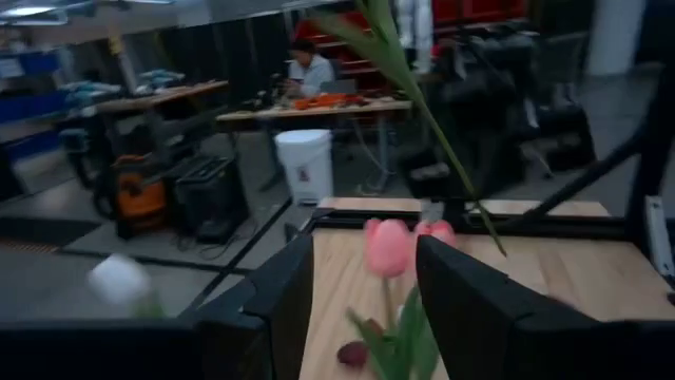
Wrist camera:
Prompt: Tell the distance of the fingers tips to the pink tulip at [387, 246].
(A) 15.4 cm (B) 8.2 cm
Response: A

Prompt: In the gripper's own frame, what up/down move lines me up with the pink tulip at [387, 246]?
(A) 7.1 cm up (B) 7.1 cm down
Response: B

